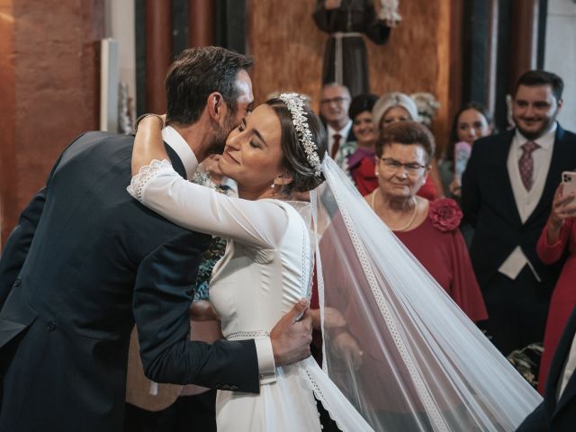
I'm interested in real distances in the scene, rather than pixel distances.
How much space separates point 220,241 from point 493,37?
170 inches

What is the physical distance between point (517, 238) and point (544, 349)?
73cm

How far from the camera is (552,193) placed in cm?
418

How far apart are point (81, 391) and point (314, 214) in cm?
83

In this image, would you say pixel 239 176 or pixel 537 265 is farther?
pixel 537 265

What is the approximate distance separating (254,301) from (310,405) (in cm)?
33

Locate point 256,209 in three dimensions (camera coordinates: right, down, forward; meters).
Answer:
(-0.08, -0.02, 2.12)

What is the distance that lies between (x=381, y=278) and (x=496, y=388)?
0.46 metres

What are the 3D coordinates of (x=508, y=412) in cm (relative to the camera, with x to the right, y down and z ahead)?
(63, 57, 242)

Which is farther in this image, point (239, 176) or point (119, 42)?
point (119, 42)

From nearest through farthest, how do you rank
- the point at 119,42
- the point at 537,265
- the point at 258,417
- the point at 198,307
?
the point at 258,417
the point at 198,307
the point at 537,265
the point at 119,42

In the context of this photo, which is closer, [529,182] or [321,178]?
[321,178]

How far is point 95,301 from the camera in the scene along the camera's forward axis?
2.13 m

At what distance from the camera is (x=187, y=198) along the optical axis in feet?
6.66

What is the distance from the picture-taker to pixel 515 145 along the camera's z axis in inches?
173

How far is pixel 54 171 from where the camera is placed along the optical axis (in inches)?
90.0

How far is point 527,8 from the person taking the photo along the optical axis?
6477 millimetres

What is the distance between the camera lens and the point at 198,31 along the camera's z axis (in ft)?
19.6

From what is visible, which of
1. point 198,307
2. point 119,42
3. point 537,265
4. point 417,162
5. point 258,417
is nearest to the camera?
point 258,417

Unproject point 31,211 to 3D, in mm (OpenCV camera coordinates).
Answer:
(-745, -14, 2438)

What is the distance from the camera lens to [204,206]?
6.70ft

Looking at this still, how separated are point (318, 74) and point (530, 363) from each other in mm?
3889

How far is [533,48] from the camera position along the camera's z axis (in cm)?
648
